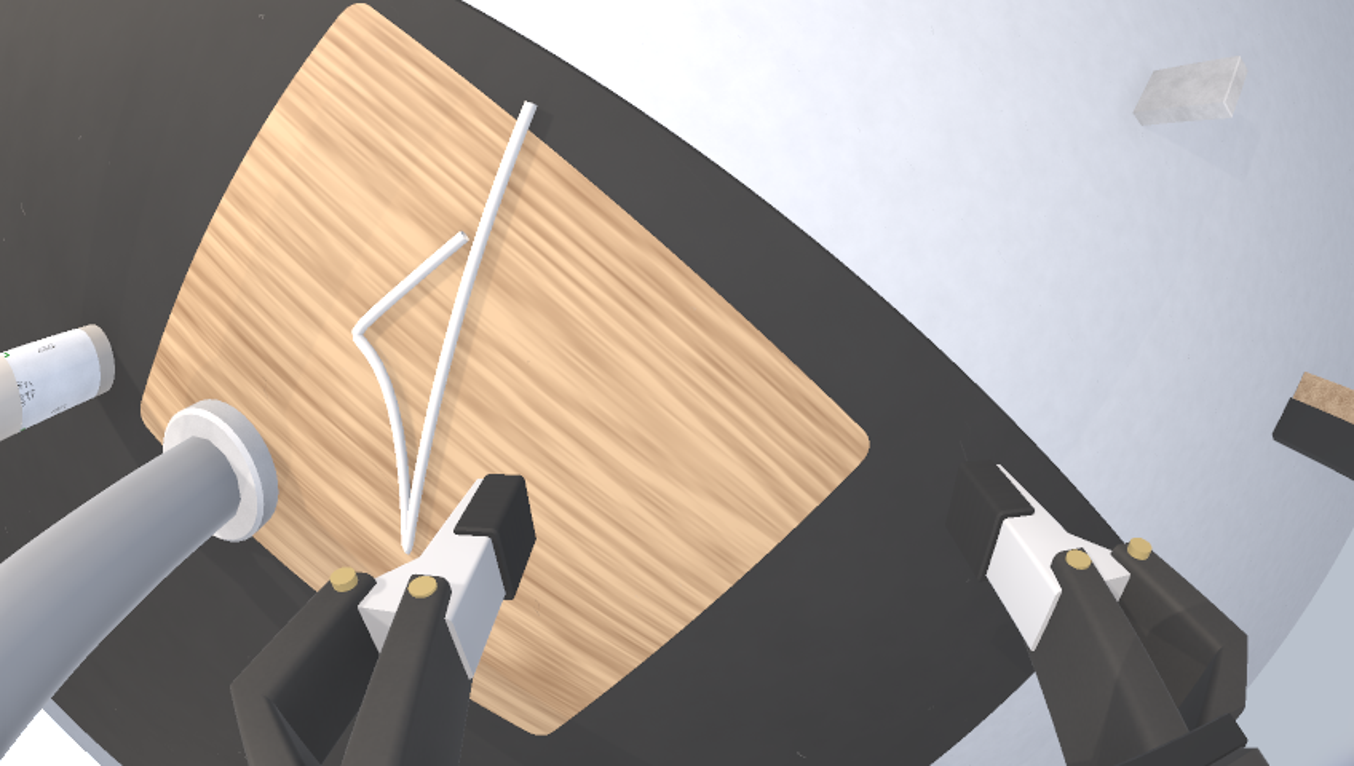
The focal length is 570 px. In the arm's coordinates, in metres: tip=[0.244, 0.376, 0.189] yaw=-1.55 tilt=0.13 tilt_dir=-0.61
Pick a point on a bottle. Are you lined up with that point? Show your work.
Bottle: pixel (55, 377)
Spot straight below the gripper: (689, 341)
Gap right in the picture ≈ -0.395 m
Gap up in the picture ≈ 0.017 m, ignoring height (the point only appears below the landing spot because of the viewpoint)
Picture right, in the arm's axes = (cos(yaw), sin(yaw)) = (cos(-1.55), sin(-1.55)) = (0.021, -1.000)
Picture up, in the arm's axes = (-sin(yaw), cos(yaw)) = (1.000, 0.021)
Move = gap right * picture right + gap up * picture up = -0.395 * (0.021, -1.000) + 0.017 * (1.000, 0.021) = (0.009, 0.395) m
Goal = tip + move = (0.244, 0.376) + (0.009, 0.395) = (0.253, 0.771) m
Distance to move = sqrt(0.009^2 + 0.395^2) = 0.395 m
Lined up (within 0.02 m)? 0.395 >= 0.02, so no
